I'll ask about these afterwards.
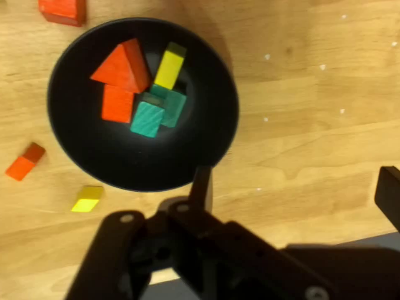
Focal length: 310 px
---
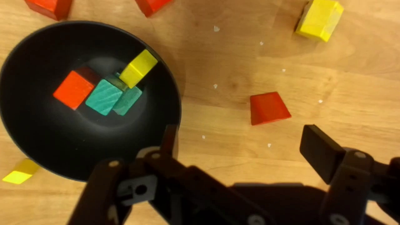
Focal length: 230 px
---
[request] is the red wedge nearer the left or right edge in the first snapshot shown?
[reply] Left
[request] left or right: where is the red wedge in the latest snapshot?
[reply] Right
